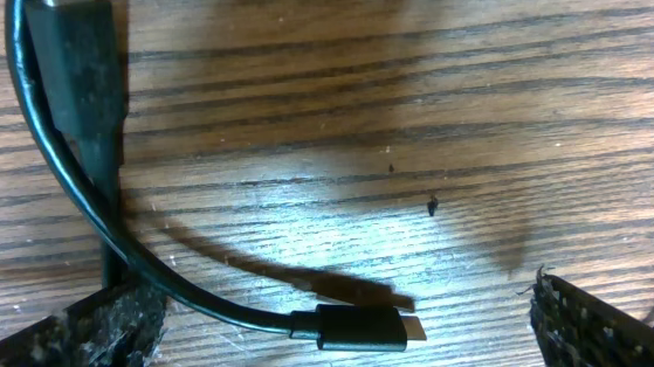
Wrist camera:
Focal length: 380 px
What left-right shift would put the TCP in line with the little plug at pixel (363, 329) in centimetres?
Something like 0.4 cm right.

Find how much the little plug at pixel (363, 329) is above or below the end effector axis, per the wrist camera. I need it in centimetres.
Move 1.0 cm down.

